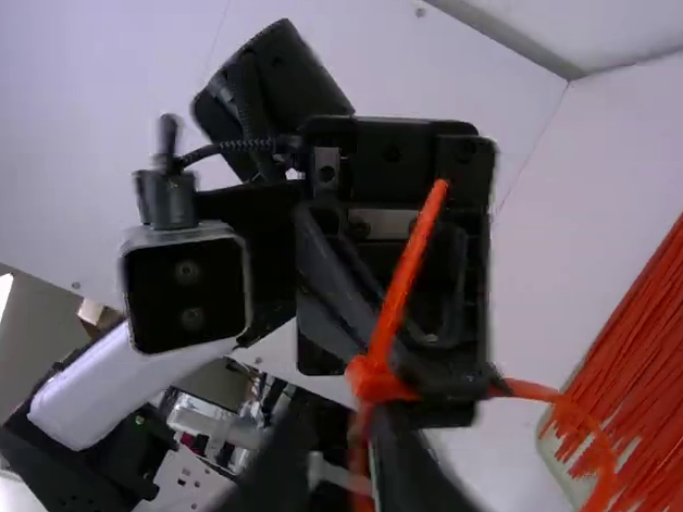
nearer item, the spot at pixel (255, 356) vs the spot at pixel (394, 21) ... spot at pixel (394, 21)
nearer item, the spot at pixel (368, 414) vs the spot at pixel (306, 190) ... spot at pixel (368, 414)
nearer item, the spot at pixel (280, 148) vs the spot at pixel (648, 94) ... spot at pixel (280, 148)
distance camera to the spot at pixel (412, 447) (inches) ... 2.7
